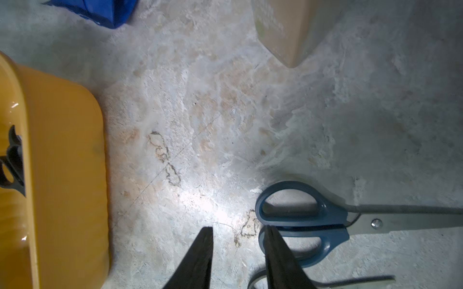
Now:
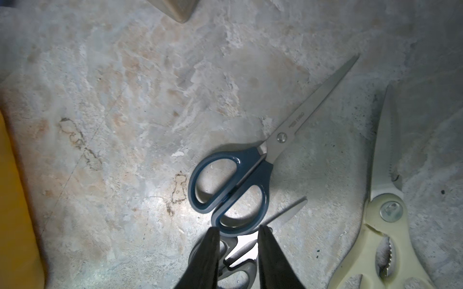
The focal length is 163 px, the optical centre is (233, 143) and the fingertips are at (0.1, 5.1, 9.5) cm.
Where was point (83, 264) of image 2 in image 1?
[143, 265]
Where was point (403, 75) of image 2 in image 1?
out of view
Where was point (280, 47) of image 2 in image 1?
[392, 111]
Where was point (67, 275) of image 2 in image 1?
[128, 270]
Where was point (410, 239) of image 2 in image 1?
out of view
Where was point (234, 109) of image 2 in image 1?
[326, 162]
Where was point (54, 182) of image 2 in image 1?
[134, 186]
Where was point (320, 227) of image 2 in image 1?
out of view
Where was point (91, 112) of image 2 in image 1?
[180, 132]
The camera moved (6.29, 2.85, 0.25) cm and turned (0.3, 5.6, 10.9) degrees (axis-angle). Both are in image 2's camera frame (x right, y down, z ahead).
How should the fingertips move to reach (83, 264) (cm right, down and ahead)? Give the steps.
Same point in image 1: (143, 265)
Lens distortion: small
With the camera's turn undone = (143, 265) rotated by (-0.3, -5.6, -10.9) degrees = (148, 290)
Disparity in x = 148 - 83 = 65 px
Pixels from centre = 148 - 233 = -85 px
Depth = (focal length × move right - pixels from centre × move ahead) / disparity = (163 × 6.29 - (-85) × 0.25) / 65 = (1025.27 - (-21.25)) / 65 = 1046.52 / 65 = 16.1 cm
Right of the camera ≈ -14.9 cm
Down from the camera ≈ 11.3 cm
Offset = (right, down, depth) - fingertips = (-14.9, 11.3, 16.1) - (0.1, 5.1, 9.5) = (-15.0, 6.2, 6.6) cm
Between the fingers? no
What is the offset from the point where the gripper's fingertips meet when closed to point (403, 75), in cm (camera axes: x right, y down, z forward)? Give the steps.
Same point in image 1: out of view, so can't triangulate
Estimated depth ≈ 12.6 cm
Right of the camera ≈ 13.2 cm
Down from the camera ≈ -4.9 cm
Offset = (right, down, depth) - fingertips = (13.2, -4.9, 12.6) - (0.1, 5.1, 9.5) = (13.1, -10.0, 3.1) cm
Between the fingers? no
